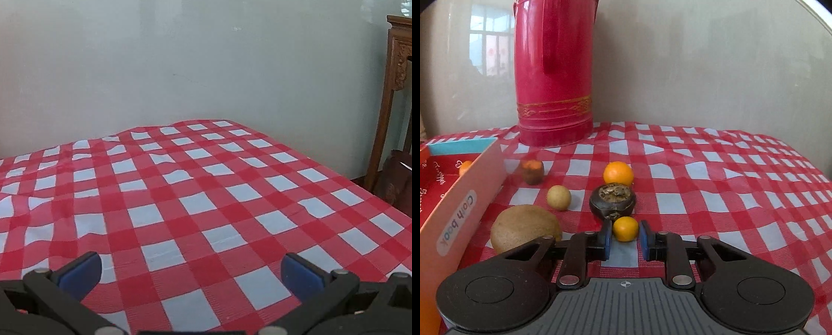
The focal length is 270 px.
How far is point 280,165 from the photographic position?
1.222 ft

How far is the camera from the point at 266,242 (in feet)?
0.756

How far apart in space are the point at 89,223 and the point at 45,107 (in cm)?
31.2

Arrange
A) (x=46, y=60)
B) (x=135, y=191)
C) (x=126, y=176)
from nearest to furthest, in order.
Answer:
(x=135, y=191) < (x=126, y=176) < (x=46, y=60)

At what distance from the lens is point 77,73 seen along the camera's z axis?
44.7cm

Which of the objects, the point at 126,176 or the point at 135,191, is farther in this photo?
the point at 126,176

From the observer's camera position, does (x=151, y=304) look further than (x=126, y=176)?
No

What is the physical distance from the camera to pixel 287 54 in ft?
2.018

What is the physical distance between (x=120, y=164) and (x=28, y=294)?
0.318 meters

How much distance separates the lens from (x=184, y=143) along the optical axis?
0.450 meters

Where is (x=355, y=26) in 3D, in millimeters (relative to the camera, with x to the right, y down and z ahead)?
(452, -430, 672)

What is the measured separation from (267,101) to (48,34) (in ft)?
1.618

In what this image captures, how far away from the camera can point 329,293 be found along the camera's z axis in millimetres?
71

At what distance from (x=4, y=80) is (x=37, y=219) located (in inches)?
12.48

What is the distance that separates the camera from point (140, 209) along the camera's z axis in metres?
0.276

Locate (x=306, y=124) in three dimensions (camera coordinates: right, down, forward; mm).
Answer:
(273, -119, 716)

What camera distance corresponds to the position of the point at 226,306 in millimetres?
168

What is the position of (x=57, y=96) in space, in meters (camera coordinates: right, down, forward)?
(-0.270, -0.135, 0.445)

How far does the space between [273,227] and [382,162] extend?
2.831 feet

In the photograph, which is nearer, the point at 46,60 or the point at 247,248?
the point at 247,248

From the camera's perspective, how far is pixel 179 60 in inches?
20.49

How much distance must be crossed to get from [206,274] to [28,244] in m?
0.168

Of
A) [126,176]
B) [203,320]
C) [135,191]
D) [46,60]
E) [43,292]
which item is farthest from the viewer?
[46,60]
